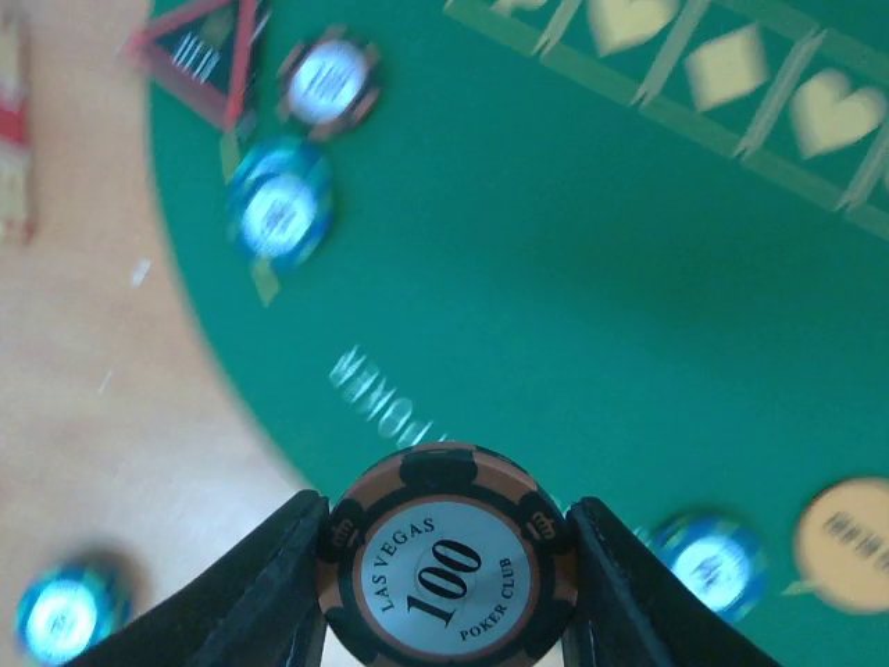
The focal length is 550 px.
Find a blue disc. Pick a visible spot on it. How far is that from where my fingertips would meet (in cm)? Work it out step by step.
Where the fingertips would meet: pixel (451, 525), depth ≈ 9.5 cm
Blue disc: pixel (714, 555), depth ≈ 20.5 cm
Forward = object depth - fingertip depth = 20.5 - 9.5 = 11.0 cm
Right of the fingertips ≈ 10.1 cm
Down from the fingertips ≈ 5.1 cm
Total distance = √(forward² + right² + down²) = √(11.0² + 10.1² + 5.1²) = 15.8 cm
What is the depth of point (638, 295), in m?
0.22
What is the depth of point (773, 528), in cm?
21.3
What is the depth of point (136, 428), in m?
0.23
